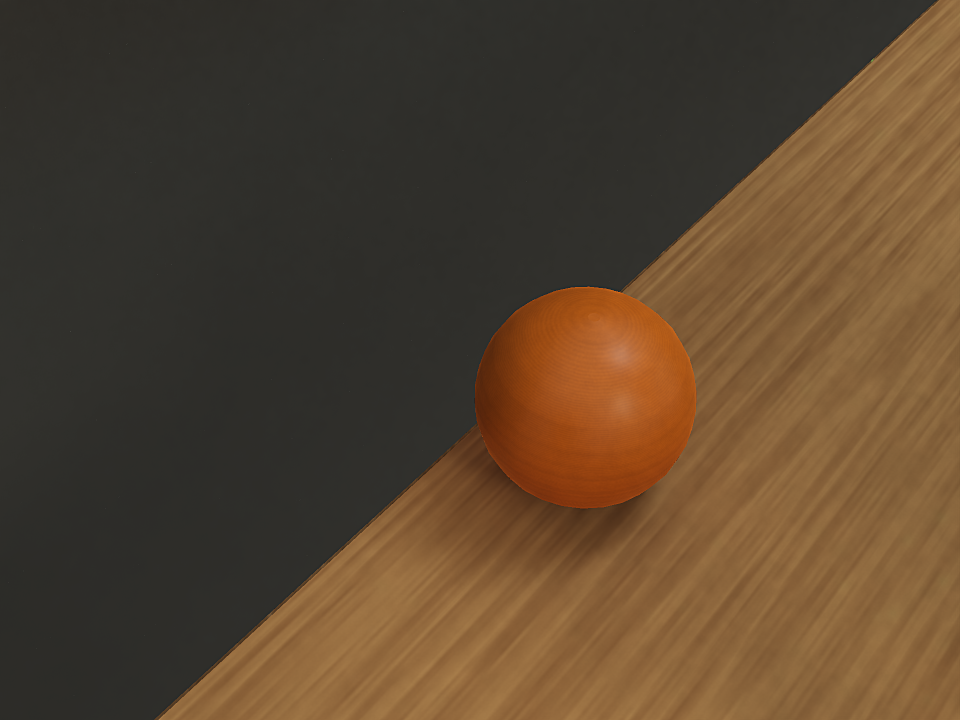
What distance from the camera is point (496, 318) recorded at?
2.731ft

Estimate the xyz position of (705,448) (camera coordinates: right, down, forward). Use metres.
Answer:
(0.074, 0.029, 0.413)

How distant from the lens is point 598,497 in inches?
14.40

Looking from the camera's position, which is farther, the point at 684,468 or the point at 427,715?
the point at 684,468

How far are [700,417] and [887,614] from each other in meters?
0.089

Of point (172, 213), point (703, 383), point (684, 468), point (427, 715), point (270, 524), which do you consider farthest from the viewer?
point (270, 524)

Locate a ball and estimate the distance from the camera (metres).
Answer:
(585, 397), 0.349 metres

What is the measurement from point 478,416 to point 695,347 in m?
0.106

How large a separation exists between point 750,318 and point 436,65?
25.8 centimetres

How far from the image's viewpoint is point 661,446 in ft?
1.179

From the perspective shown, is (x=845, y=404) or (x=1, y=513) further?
(x=1, y=513)

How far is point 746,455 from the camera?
1.350 feet

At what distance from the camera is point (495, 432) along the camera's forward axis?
366mm

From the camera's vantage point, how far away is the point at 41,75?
449 mm

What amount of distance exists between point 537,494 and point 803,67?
0.808m

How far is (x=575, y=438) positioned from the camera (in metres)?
0.351

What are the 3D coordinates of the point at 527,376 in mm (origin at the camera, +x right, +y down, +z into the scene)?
(13, 5, 355)

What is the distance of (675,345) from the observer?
367 mm
